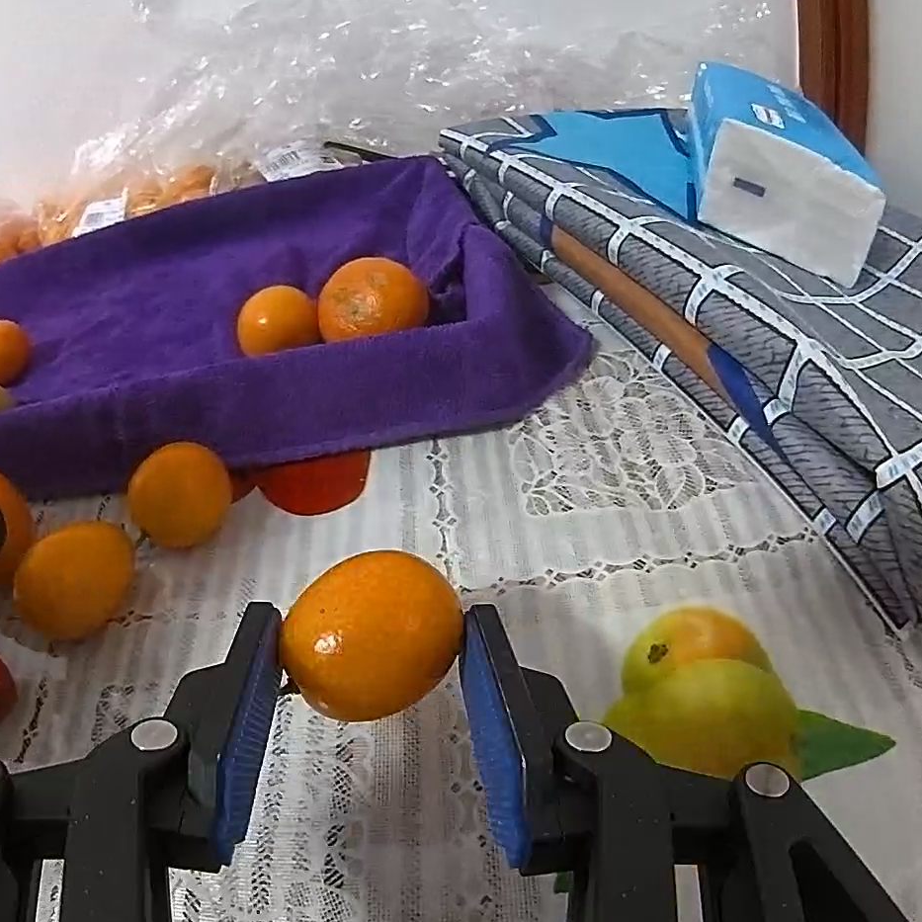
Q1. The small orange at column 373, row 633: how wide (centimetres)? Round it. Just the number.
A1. 3

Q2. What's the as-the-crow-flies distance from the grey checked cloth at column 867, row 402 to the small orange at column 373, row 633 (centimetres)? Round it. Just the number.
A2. 14

